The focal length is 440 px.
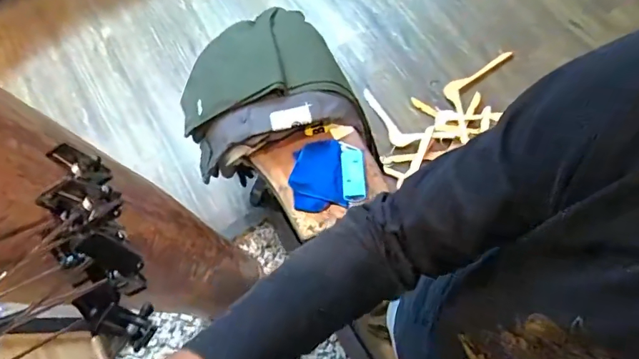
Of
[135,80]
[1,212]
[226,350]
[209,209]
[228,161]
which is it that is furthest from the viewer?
[135,80]

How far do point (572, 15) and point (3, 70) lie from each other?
215.7 cm

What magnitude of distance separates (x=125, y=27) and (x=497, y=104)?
1465 mm

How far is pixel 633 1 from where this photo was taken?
5.135 ft

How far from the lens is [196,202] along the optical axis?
1.539m

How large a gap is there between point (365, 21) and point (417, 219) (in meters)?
1.481

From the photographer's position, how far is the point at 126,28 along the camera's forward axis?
1.785m

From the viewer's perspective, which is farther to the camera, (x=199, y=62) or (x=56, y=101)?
(x=56, y=101)

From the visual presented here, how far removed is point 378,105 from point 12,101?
124.8cm

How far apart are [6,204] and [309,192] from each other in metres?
0.695

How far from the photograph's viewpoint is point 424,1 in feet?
5.586

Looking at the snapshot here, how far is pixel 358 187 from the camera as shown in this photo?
1013mm

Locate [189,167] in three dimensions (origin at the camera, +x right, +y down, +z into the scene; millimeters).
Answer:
(-465, -42, 1583)

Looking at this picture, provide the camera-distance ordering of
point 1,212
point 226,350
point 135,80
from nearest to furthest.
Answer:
point 226,350, point 1,212, point 135,80

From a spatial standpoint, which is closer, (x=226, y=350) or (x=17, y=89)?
(x=226, y=350)

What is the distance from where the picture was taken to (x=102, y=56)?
5.728 ft

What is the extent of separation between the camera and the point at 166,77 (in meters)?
1.695

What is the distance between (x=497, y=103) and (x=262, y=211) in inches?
34.22

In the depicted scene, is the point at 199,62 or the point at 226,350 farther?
the point at 199,62

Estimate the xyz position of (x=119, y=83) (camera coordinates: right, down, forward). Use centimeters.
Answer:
(-76.7, -36.8, 168.7)

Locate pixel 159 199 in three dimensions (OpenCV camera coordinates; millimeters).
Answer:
(-243, 30, 667)

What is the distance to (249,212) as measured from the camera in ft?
4.801

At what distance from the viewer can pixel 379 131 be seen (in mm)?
1514
